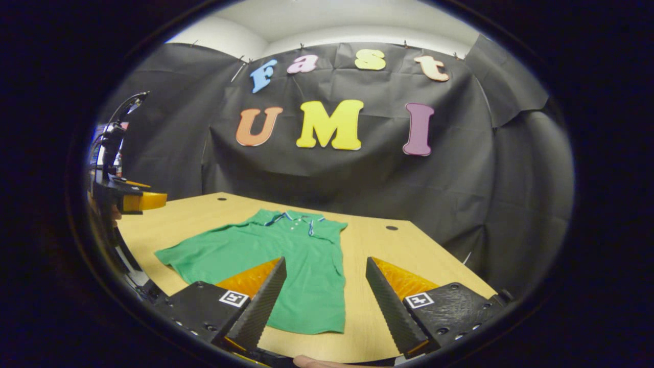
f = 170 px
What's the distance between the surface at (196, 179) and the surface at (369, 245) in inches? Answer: Best guess: 45.0 in.
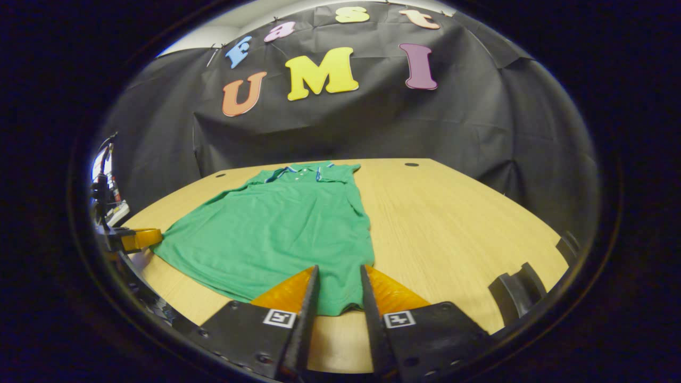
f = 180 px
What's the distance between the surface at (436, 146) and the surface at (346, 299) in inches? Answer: Best guess: 30.9 in.
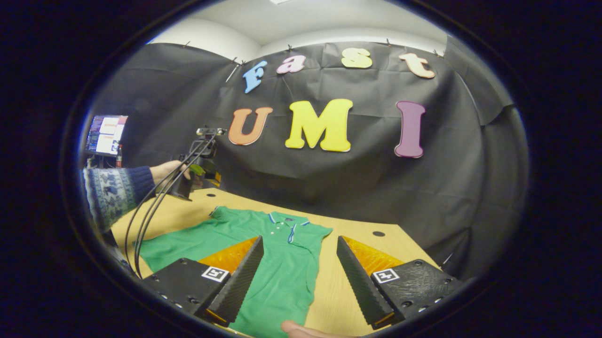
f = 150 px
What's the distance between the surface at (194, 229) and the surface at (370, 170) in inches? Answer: Best guess: 29.7 in.
